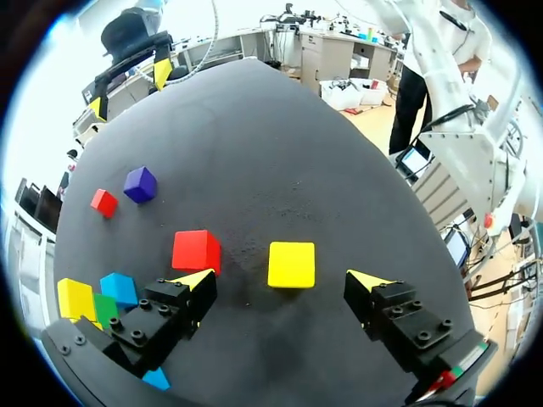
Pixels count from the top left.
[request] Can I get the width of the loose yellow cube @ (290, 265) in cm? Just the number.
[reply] 3.2
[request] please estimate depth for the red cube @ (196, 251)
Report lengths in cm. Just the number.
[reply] 12.1
